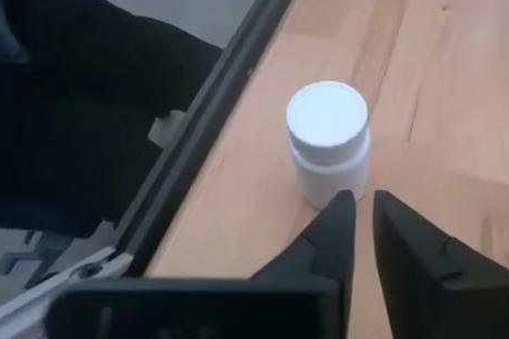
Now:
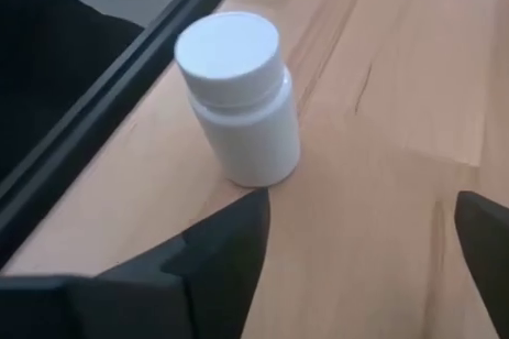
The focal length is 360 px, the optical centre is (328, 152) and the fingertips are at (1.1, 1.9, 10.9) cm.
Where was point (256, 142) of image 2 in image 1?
[341, 184]
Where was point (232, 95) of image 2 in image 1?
[329, 155]
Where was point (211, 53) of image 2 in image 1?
[312, 122]
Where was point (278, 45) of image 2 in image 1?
[365, 117]
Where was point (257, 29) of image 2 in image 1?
[346, 100]
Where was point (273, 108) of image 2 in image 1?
[357, 160]
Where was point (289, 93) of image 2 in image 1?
[367, 145]
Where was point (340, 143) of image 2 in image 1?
[397, 170]
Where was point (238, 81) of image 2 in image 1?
[336, 148]
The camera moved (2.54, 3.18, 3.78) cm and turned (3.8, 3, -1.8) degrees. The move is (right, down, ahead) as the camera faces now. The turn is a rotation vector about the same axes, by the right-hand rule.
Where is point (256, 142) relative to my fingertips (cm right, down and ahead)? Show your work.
Same point in image 1: (341, 184)
Lens distortion: small
With the camera's turn undone = (341, 184) rotated by (-3.8, -3, 1.8) degrees = (321, 208)
Parallax in y = 208 - 142 = 66 px
Pixels from centre = 208 - 152 = 56 px
Depth = (focal length · move down - pixels from centre · move ahead) / parallax = (360 · 3.18 - 56 · 3.78) / 66 = (1144.8 - 211.68) / 66 = 933.12 / 66 = 14.1 cm
Right of the camera = (x - centre x) · depth / focal length = (256 - 328) · 14.1 / 360 = -2.8 cm
Down from the camera = (y - centre y) · depth / focal length = (142 - 152) · 14.1 / 360 = -0.4 cm
Offset = (right, down, depth) - fingertips = (-2.8, -0.4, 14.1) - (1.1, 1.9, 10.9) = (-3.9, -2.3, 3.2) cm
Would the fingertips close on that exact spot? no
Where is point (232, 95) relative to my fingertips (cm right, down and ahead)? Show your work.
Same point in image 1: (329, 155)
Lens distortion: small
With the camera's turn undone = (329, 155) rotated by (-3.8, -3, 1.8) degrees = (310, 179)
Parallax in y = 179 - 95 = 84 px
Pixels from centre = 179 - 152 = 27 px
Depth = (focal length · move down - pixels from centre · move ahead) / parallax = (360 · 3.18 - 27 · 3.78) / 84 = (1144.8 - 102.06) / 84 = 1042.74 / 84 = 12.4 cm
Right of the camera = (x - centre x) · depth / focal length = (232 - 328) · 12.4 / 360 = -3.3 cm
Down from the camera = (y - centre y) · depth / focal length = (95 - 152) · 12.4 / 360 = -2.0 cm
Offset = (right, down, depth) - fingertips = (-3.3, -2.0, 12.4) - (1.1, 1.9, 10.9) = (-4.4, -3.9, 1.5) cm
Would the fingertips close on that exact spot? no
